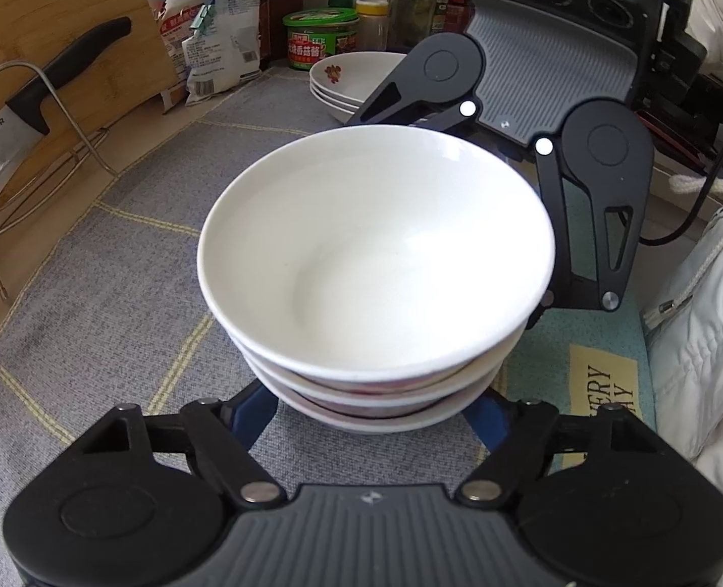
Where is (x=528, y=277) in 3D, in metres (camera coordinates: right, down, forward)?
(0.048, -0.005, 0.102)

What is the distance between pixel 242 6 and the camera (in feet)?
1.110

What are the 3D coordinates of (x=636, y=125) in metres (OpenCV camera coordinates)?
(0.111, -0.068, 0.111)

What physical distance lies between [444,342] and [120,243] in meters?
0.229

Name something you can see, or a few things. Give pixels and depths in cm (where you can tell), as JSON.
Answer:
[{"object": "grey checked mat", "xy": [98, 281], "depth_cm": 20.3}, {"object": "wire rack", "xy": [58, 96]}, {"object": "teal mat", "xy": [603, 357], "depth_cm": 19.1}, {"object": "white jacket", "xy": [719, 307]}, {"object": "black-handled cleaver", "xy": [67, 64]}]

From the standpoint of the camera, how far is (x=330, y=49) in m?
0.418

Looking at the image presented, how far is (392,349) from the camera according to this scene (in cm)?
12.8

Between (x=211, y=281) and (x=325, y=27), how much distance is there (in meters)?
0.447

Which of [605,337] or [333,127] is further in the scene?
[333,127]

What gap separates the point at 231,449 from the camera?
7.5 cm

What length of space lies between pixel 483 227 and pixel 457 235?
0.042 feet

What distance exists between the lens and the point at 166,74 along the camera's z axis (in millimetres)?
285

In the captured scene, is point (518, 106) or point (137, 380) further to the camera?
point (137, 380)

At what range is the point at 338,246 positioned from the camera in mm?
153

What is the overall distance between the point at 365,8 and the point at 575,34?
443 millimetres

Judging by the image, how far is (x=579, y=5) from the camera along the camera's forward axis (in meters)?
0.089

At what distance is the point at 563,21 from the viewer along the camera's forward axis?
4.09 inches

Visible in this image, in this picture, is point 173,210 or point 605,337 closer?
point 605,337
